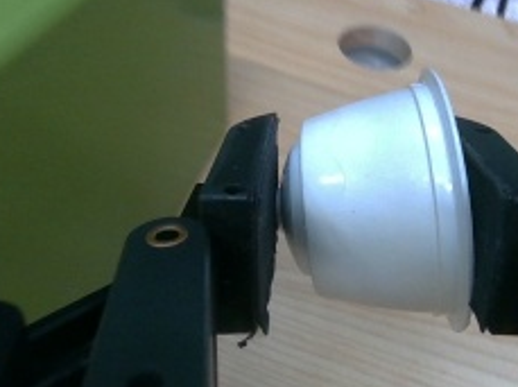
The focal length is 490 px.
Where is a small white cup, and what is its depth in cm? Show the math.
Position in the image: (374, 193)
Edges: (283, 227), (469, 196)
Size in pixels = √((469 − 283)² + (227 − 196)²) = 189 px
True size ≈ 3.2 cm
Distance from the camera = focal length × true size ÷ size in pixels = 490 × 3.2 ÷ 189 = 8.3 cm
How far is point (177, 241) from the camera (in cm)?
6.8
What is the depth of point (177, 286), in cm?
5.9
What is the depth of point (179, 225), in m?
0.07
